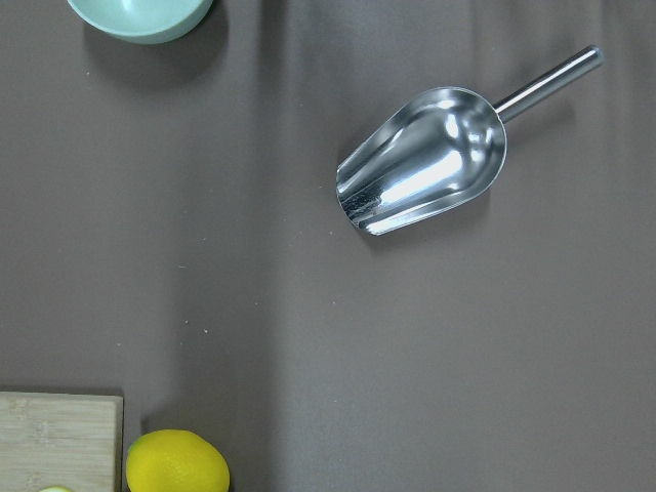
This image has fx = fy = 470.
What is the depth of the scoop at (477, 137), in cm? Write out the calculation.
Actual span ~ 8.7 cm
Edges: (440, 88), (501, 169)
Span in pixels = sqrt((501 - 440)**2 + (169 - 88)**2) = 101 px
Depth = focal length * actual span / span in pixels = 470 * 8.7 / 101 = 40.5 cm
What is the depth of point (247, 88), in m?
0.438
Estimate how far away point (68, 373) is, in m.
0.427
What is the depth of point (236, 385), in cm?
42.4
